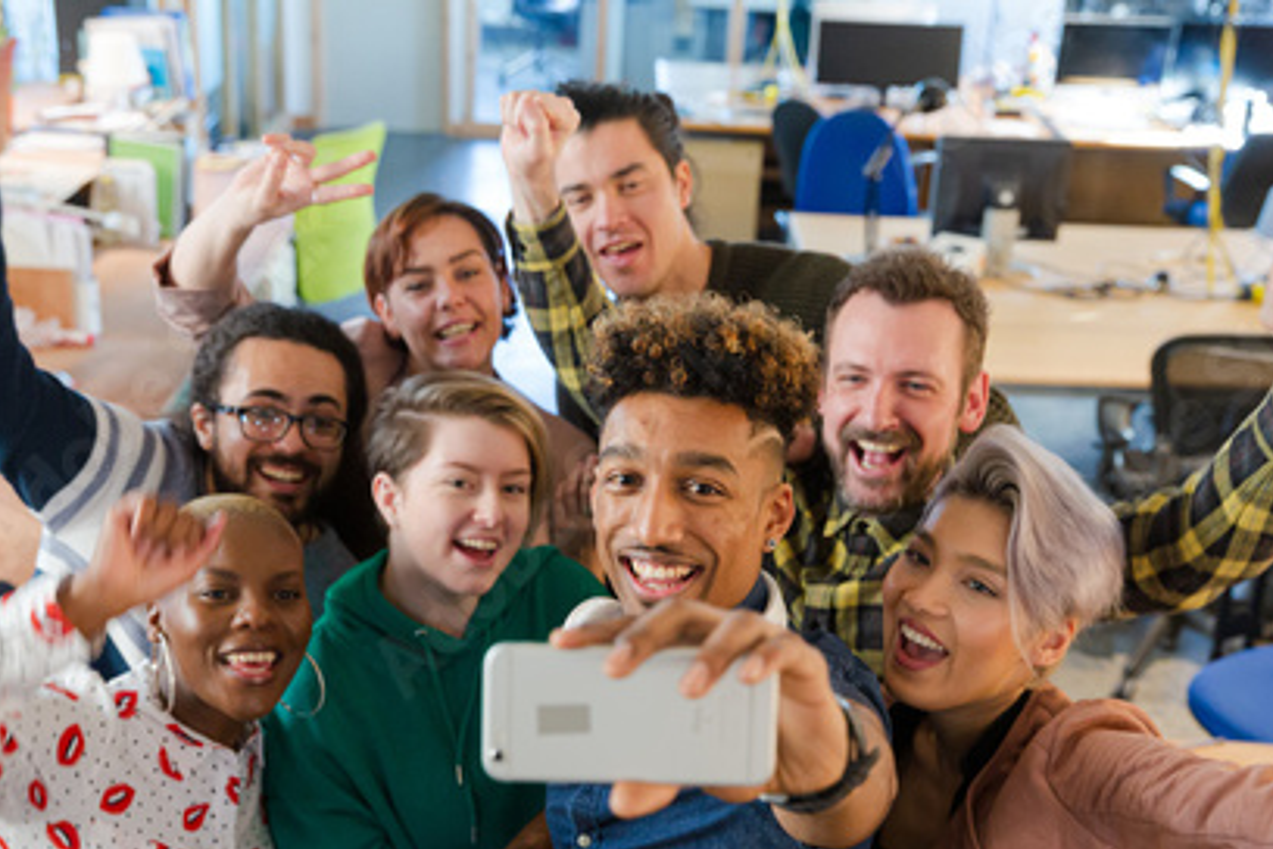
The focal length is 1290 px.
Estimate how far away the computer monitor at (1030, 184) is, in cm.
356.6
